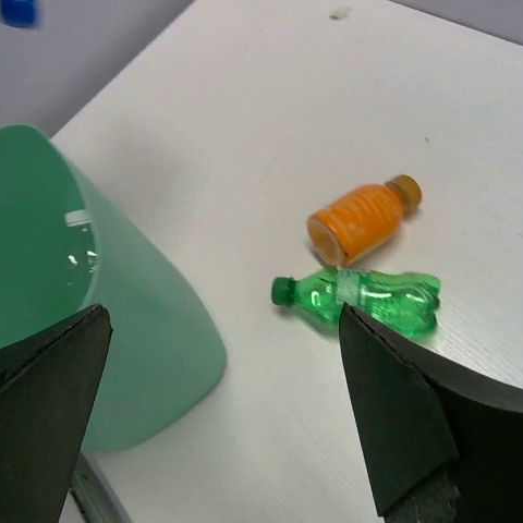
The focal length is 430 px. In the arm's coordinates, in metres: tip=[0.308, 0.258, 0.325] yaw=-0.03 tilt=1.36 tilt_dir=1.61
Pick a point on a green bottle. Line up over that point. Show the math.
Green bottle: at (400, 300)
Spot straight below the gripper: (333, 422)
Gap right in the image ≈ 0.076 m
Gap up in the image ≈ 0.098 m
Image right, in the arm's axes = (cos(yaw), sin(yaw)) = (cos(-0.03), sin(-0.03)) = (1.000, -0.030)
Image up, in the arm's axes = (-sin(yaw), cos(yaw)) = (0.030, 1.000)
Move = gap right · image right + gap up · image up = 0.076 · (1.000, -0.030) + 0.098 · (0.030, 1.000) = (0.079, 0.096) m
Goal = tip + move = (0.308, 0.258) + (0.079, 0.096) = (0.387, 0.354) m
Distance to move = √(0.079² + 0.096²) = 0.124 m
Already lined up (within 0.02 m)? 0.124 ≥ 0.02, so no
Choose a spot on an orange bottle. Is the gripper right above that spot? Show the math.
Orange bottle: at (362, 220)
Spot straight below the gripper: (333, 422)
Gap right in the image ≈ 0.052 m
Gap up in the image ≈ 0.177 m
Image right, in the arm's axes = (cos(yaw), sin(yaw)) = (cos(-0.03), sin(-0.03)) = (1.000, -0.030)
Image up, in the arm's axes = (-sin(yaw), cos(yaw)) = (0.030, 1.000)
Move = gap right · image right + gap up · image up = 0.052 · (1.000, -0.030) + 0.177 · (0.030, 1.000) = (0.057, 0.175) m
Goal = tip + move = (0.308, 0.258) + (0.057, 0.175) = (0.365, 0.433) m
Distance to move = √(0.057² + 0.175²) = 0.184 m
Lined up (within 0.02 m)? 0.184 ≥ 0.02, so no
